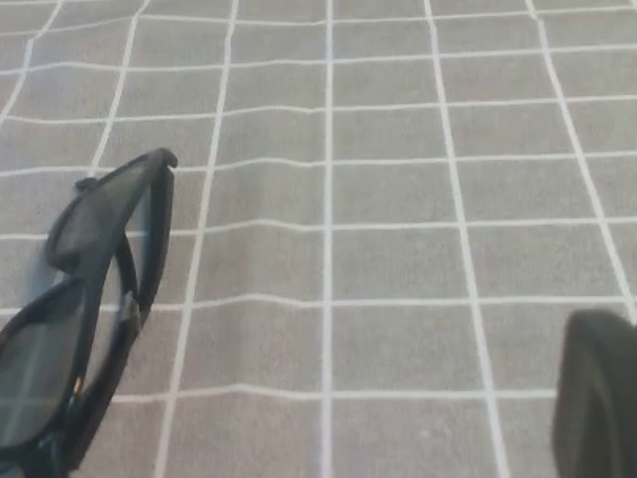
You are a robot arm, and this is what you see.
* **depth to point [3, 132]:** 0.41 metres
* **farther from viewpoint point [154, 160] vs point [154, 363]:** point [154, 160]
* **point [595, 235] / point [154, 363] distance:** 0.16 metres
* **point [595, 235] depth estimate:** 0.35 metres
